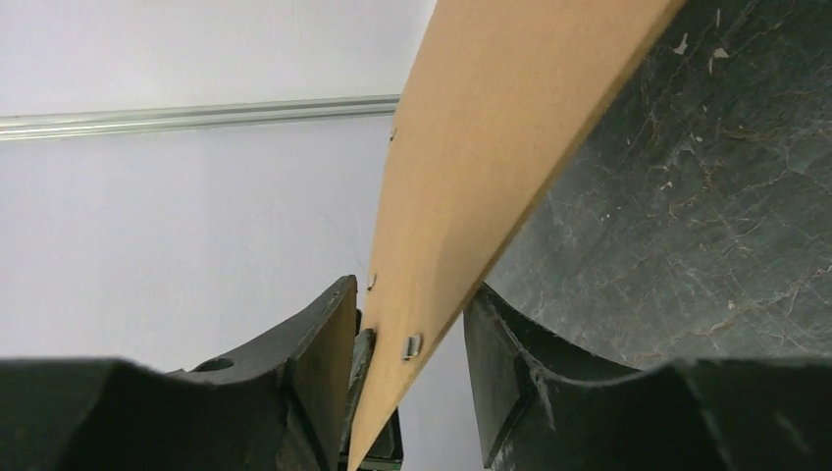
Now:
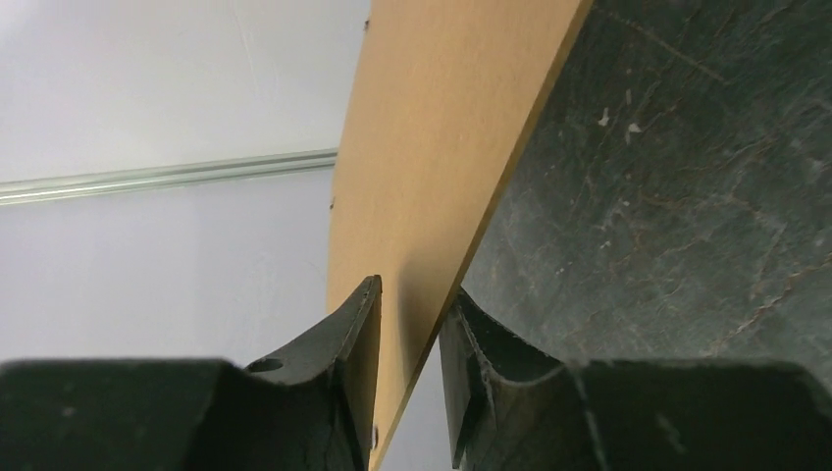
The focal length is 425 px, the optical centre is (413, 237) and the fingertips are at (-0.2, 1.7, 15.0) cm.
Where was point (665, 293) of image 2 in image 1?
[737, 234]
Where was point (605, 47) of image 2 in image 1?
out of view
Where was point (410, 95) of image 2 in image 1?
out of view
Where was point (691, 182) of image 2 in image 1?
[789, 108]
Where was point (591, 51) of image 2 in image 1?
out of view
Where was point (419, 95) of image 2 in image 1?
out of view
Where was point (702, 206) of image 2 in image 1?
[800, 135]
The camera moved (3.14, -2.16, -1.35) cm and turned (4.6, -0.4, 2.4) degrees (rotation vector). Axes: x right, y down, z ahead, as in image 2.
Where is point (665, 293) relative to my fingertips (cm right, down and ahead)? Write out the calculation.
Same point in image 1: (737, 234)
Lens distortion: small
With the camera's turn undone = (737, 234) rotated by (-4.6, 0.4, -2.4) degrees = (742, 254)
Parallax in x = 742 - 665 = 77 px
Pixels from centre = 742 - 413 = 329 px
Depth = (focal length * move right - pixels from centre * move ahead) / parallax = (425 * 3.14 - 329 * (-1.35)) / 77 = (1334.5 - (-444.15)) / 77 = 1778.65 / 77 = 23.1 cm
Right of the camera = (x - centre x) * depth / focal length = (665 - 413) * 23.1 / 425 = 13.7 cm
Down from the camera = (y - centre y) * depth / focal length = (293 - 237) * 23.1 / 425 = 3.0 cm
Offset = (right, down, depth) - fingertips = (13.7, 3.0, 23.1) - (-0.2, 1.7, 15.0) = (13.9, 1.3, 8.1) cm
Between the fingers? no
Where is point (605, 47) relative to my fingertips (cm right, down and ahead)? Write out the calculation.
Same point in image 1: out of view, so can't triangulate
Estimated depth ~ 24.0 cm
Right of the camera = (x - centre x) * depth / focal length = (605 - 413) * 24.0 / 425 = 10.8 cm
Down from the camera = (y - centre y) * depth / focal length = (47 - 237) * 24.0 / 425 = -10.7 cm
Offset = (right, down, depth) - fingertips = (10.8, -10.7, 24.0) - (-0.2, 1.7, 15.0) = (11.0, -12.4, 9.0) cm
Between the fingers? no
